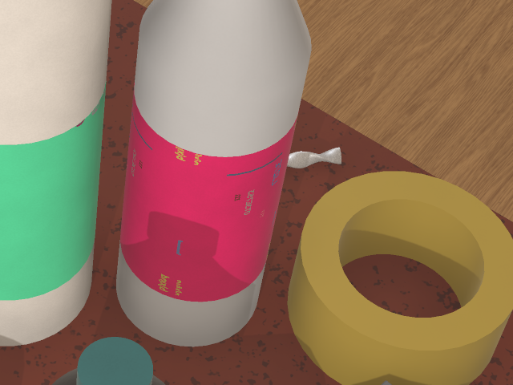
Relative to the camera, the spot at pixel (368,41) sits at a depth of 204.9 cm.
Measured from the camera, the spot at pixel (86,18) is 62.3 cm away.
The direct distance between the spot at pixel (368,41) and the spot at pixel (278,244) works out to 123.9 cm.
The distance between the lens and the spot at pixel (278,244) is 84.0 cm.
In this image, the depth of the spot at pixel (53,151) is roughly 67.1 cm.
